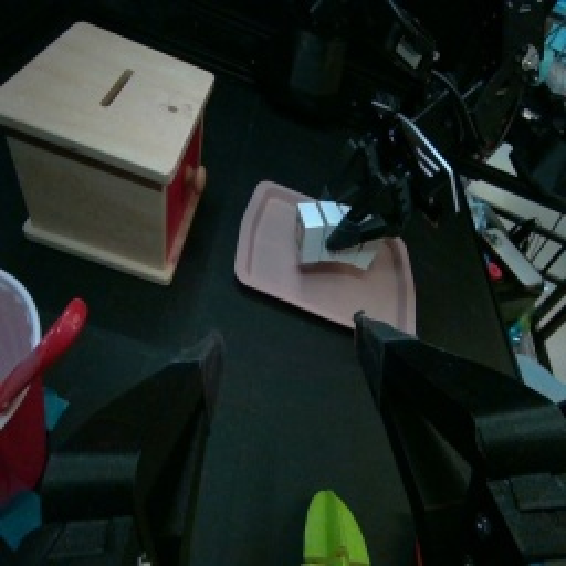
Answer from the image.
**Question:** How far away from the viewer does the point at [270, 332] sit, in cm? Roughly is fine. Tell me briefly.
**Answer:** Somewhere near 37 centimeters.

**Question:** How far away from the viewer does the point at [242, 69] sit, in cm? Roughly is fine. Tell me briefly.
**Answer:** Somewhere near 66 centimeters.

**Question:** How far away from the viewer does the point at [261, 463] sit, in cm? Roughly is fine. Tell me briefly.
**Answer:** Somewhere near 30 centimeters.

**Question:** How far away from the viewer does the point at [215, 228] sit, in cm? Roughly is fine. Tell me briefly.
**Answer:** Somewhere near 43 centimeters.

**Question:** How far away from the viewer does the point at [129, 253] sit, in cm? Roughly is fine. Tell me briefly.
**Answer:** Somewhere near 35 centimeters.

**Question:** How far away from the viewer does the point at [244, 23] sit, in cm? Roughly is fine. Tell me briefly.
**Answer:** Somewhere near 72 centimeters.

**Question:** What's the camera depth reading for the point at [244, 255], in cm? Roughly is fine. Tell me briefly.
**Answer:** Roughly 41 centimeters from the viewpoint.

